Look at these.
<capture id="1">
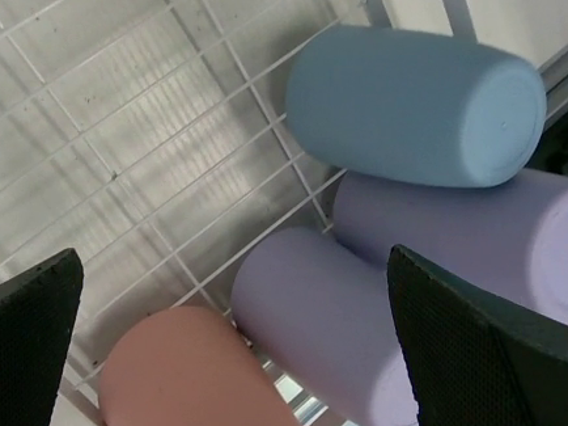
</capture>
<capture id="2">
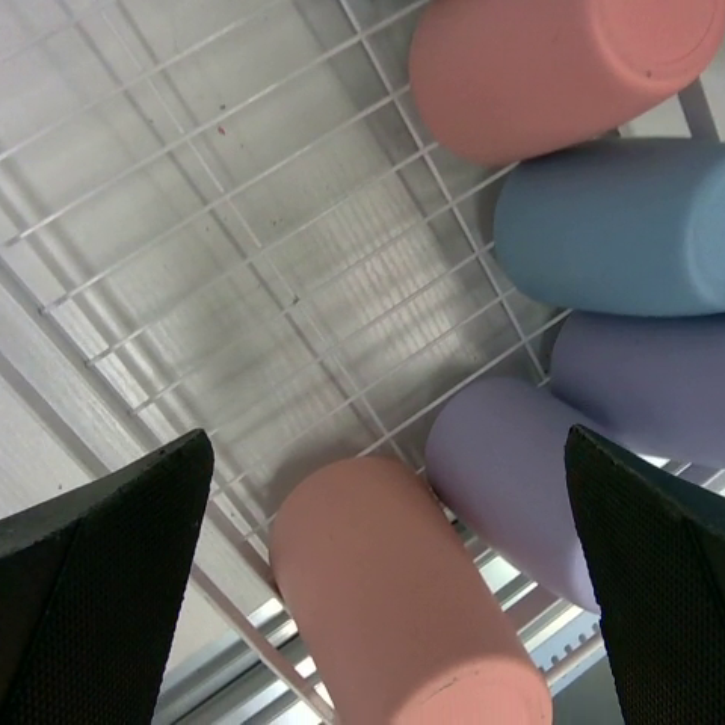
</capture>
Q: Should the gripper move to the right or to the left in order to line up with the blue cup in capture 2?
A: Right.
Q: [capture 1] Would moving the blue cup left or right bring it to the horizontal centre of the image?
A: Left.
